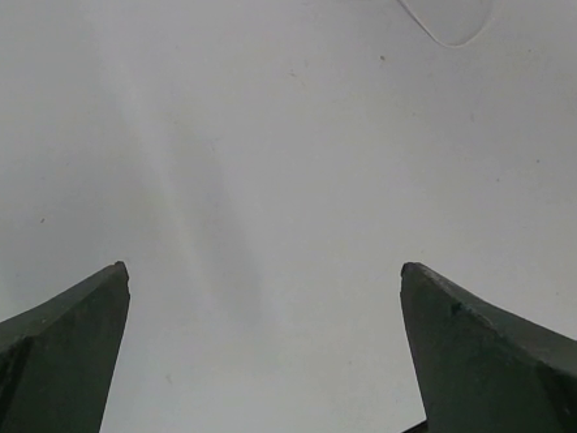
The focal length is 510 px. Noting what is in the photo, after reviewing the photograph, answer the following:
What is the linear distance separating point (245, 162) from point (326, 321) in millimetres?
118

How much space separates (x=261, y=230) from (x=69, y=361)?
23.3cm

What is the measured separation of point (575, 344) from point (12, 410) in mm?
95

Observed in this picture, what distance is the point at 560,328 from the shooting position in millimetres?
385

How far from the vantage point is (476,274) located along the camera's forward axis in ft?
1.220

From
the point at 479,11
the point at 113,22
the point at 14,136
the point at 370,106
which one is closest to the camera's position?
the point at 14,136

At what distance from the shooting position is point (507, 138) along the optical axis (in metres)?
0.391

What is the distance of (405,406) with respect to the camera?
13.69 inches

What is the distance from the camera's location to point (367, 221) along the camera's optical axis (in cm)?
35.5

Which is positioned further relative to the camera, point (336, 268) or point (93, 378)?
point (336, 268)

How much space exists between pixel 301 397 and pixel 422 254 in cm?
12.9

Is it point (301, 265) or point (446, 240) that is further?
point (446, 240)

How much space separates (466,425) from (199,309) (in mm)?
237

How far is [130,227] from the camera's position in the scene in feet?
1.032

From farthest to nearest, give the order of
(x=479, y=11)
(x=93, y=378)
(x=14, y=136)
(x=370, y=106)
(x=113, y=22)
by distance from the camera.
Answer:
(x=479, y=11), (x=370, y=106), (x=113, y=22), (x=14, y=136), (x=93, y=378)

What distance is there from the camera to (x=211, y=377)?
0.318m

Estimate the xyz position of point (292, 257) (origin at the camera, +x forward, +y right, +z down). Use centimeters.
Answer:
(33.9, 0.2, 2.7)

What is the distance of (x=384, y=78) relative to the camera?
0.370 meters

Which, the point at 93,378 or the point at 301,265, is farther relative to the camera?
the point at 301,265

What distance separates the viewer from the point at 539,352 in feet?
0.276

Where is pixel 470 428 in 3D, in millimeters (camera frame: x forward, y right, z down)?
(100, 35, 41)

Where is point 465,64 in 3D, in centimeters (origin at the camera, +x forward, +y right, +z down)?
(38.9, 13.4, -11.5)

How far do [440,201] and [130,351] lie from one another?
0.771ft
